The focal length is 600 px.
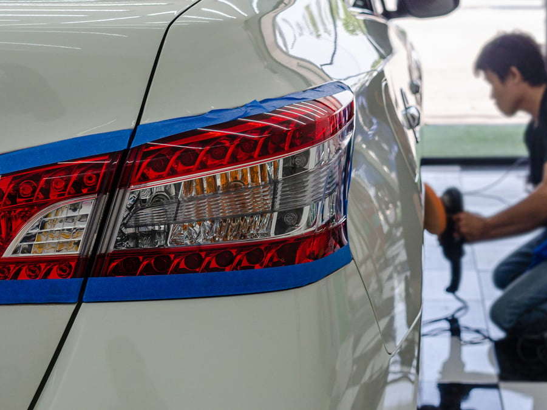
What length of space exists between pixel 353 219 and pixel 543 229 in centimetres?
275

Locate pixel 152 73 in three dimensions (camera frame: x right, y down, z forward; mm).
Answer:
(-130, -143, 652)

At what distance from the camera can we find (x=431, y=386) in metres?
2.10

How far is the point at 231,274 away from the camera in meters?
0.63

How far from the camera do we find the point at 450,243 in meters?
2.61

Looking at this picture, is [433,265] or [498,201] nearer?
[433,265]

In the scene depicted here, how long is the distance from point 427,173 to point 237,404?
164 inches

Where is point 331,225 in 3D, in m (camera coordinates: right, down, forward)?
(0.07, 0.02, 0.69)

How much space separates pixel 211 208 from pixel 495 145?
16.3ft

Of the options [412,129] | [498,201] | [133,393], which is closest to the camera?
[133,393]

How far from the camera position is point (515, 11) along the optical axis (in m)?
6.30

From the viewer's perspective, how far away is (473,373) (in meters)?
2.17

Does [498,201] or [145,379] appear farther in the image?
[498,201]

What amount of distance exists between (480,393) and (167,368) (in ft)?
5.63

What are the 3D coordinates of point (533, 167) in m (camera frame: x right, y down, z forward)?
(1.26, -0.18, 2.94)

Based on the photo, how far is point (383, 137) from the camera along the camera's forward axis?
3.15 feet

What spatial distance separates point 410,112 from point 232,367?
78cm

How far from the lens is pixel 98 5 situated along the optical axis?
0.82 meters

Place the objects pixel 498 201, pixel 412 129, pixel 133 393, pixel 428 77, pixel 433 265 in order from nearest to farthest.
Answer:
pixel 133 393, pixel 412 129, pixel 433 265, pixel 498 201, pixel 428 77

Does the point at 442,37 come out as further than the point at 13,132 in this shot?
Yes

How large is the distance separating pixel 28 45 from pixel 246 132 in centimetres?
27

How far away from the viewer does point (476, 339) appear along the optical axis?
2414 mm

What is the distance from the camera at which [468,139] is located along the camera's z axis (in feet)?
17.6
